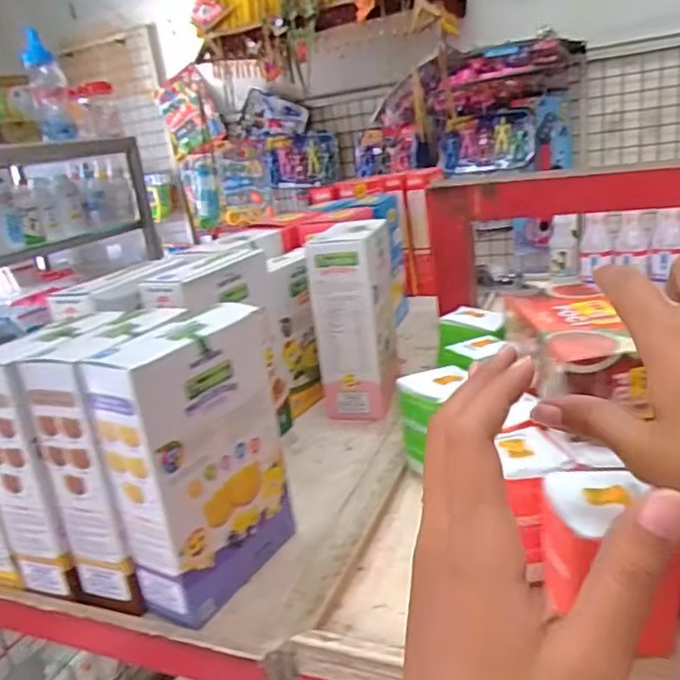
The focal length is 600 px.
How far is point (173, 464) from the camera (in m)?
0.33
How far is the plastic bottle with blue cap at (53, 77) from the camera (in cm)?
159.4
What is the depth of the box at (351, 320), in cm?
57.3
